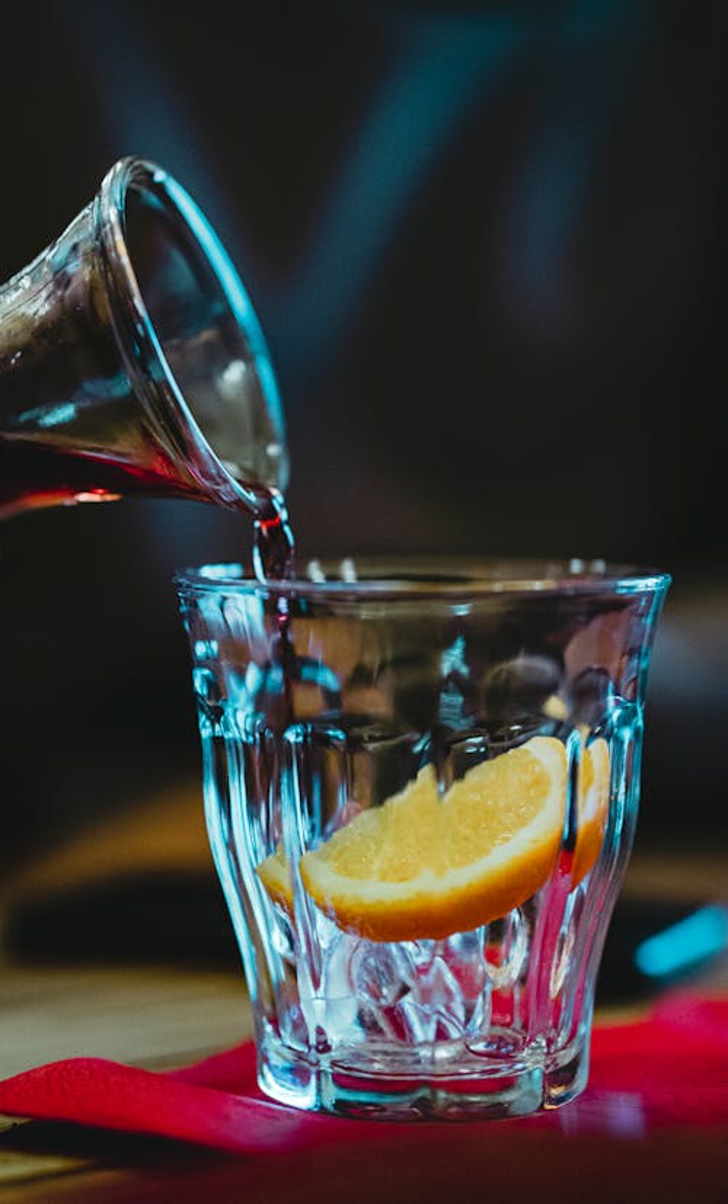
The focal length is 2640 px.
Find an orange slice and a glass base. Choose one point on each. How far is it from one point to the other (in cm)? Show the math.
Orange slice: pixel (441, 850), depth ~ 43.3 cm
Glass base: pixel (424, 1082), depth ~ 43.7 cm
Gap across the image ~ 3.9 cm
Depth gap = 43.7 - 43.3 = 0.4 cm
Total distance = sqrt(gap across the image**2 + depth gap**2) = sqrt(3.9**2 + 0.4**2) = 3.9 cm
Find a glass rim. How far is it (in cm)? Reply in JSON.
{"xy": [427, 578], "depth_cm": 51.6}
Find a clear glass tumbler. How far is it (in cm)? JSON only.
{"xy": [421, 818], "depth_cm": 43.6}
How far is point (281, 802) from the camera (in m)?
0.451
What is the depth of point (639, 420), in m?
0.610
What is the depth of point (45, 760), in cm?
60.9
